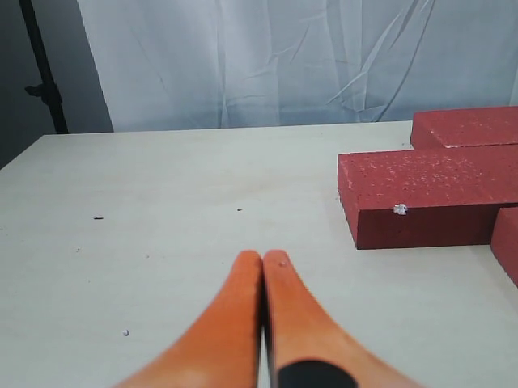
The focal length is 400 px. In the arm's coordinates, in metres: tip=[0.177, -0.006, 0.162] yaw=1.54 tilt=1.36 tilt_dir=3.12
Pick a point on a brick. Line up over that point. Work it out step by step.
Brick: pixel (454, 190)
Spot straight below the gripper: below the picture
Offset right in the picture ≈ 0.191 m
Offset up in the picture ≈ 0.245 m
Picture right, in the arm's axes = (cos(yaw), sin(yaw)) = (cos(1.54), sin(1.54)) = (0.031, 1.000)
Picture up, in the arm's axes = (-sin(yaw), cos(yaw)) = (-1.000, 0.031)
Move = offset right × picture right + offset up × picture up = 0.191 × (0.031, 1.000) + 0.245 × (-1.000, 0.031) = (-0.239, 0.199) m
New position = tip + move = (0.177, -0.006) + (-0.239, 0.199) = (-0.062, 0.193) m
Length of the move = √((-0.239)² + 0.199²) = 0.311 m
Lined up already (within 0.02 m)? 0.311 ≥ 0.02, so no
